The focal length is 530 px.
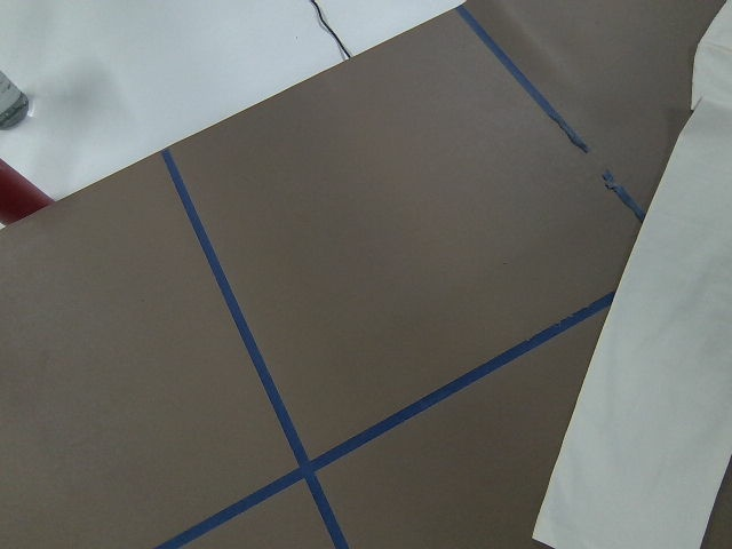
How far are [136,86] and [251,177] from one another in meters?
0.34

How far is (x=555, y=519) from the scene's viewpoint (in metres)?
0.44

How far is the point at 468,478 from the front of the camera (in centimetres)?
45.7

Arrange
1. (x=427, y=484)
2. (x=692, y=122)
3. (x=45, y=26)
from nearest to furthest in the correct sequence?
1. (x=427, y=484)
2. (x=692, y=122)
3. (x=45, y=26)

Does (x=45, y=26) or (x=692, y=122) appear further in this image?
(x=45, y=26)

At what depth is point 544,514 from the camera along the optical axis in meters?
0.44

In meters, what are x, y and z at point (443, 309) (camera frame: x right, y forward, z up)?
(0.074, 0.515, -0.031)

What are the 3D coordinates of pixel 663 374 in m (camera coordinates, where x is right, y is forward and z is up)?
(0.264, 0.471, -0.086)

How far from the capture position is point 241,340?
524 millimetres

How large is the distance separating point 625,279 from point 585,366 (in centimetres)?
9.6

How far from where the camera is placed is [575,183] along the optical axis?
1.809ft

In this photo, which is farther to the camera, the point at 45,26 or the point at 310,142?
the point at 45,26

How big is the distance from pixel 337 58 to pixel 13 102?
487mm

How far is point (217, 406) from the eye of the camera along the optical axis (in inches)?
19.74

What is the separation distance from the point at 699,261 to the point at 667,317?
6.8 centimetres

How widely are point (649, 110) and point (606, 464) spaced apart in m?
0.38

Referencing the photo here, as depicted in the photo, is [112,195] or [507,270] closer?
[507,270]

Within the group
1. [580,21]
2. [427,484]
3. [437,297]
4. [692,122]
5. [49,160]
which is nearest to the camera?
[427,484]

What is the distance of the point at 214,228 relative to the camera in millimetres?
575

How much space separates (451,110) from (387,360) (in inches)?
11.64

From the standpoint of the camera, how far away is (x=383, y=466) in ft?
1.53

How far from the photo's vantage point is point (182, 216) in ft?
1.92

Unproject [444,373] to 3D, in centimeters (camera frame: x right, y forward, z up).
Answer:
(7.2, 49.2, -8.9)
